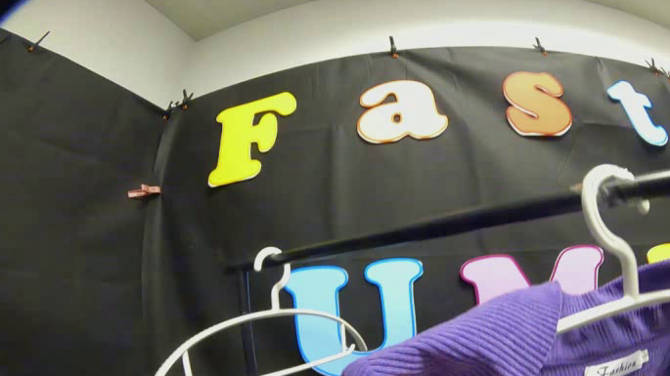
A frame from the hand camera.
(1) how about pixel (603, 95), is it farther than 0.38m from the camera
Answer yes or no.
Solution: Yes
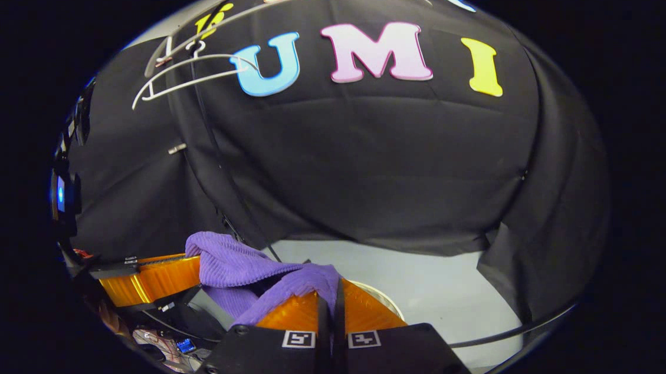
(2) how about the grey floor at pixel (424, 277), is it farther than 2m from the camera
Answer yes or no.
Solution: No
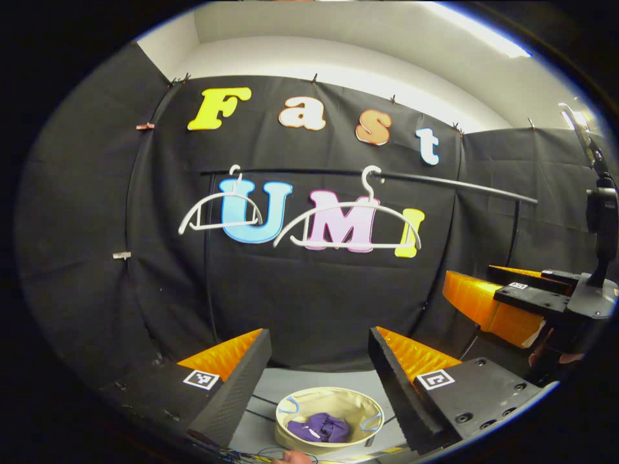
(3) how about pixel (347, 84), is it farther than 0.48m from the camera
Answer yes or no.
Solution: Yes
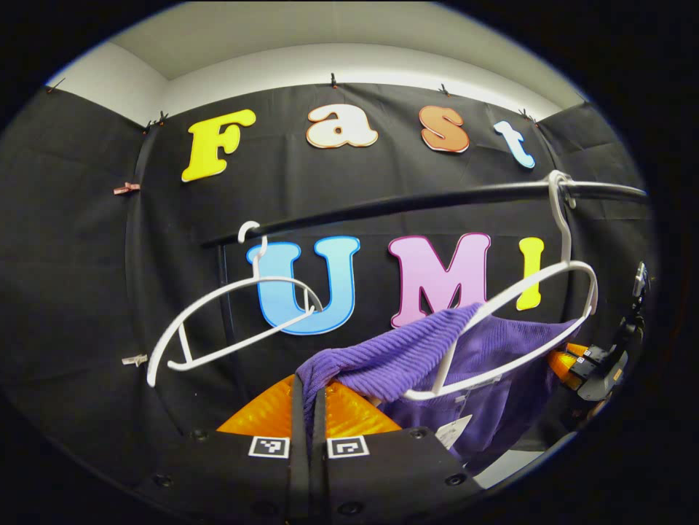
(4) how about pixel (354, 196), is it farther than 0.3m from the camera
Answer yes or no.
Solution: Yes
